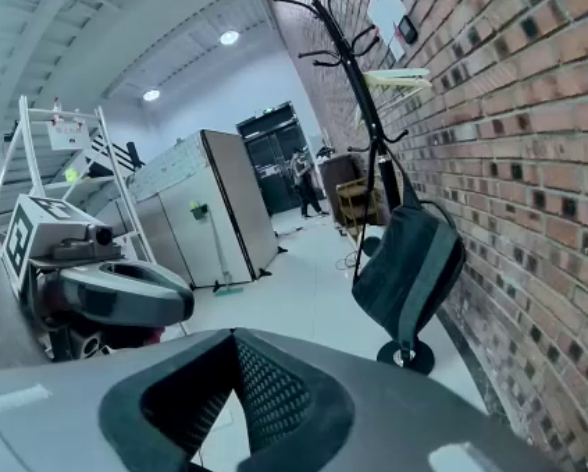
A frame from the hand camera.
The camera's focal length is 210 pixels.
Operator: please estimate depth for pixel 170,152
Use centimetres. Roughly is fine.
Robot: 197 centimetres
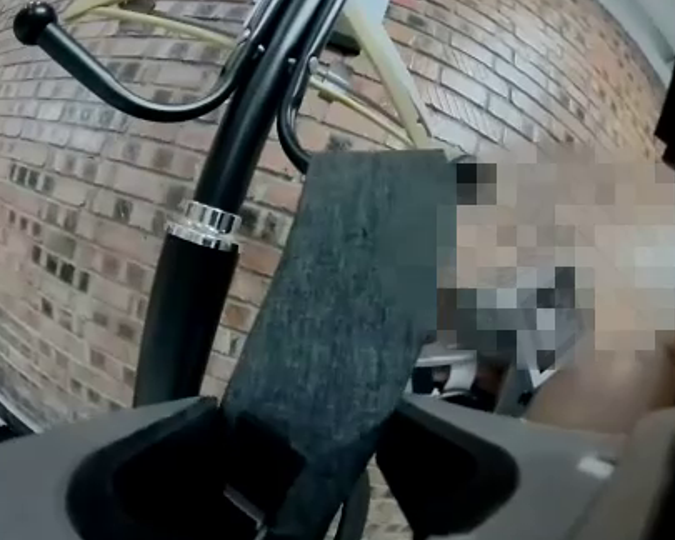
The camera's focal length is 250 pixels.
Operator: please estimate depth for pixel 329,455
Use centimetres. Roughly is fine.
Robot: 7 centimetres
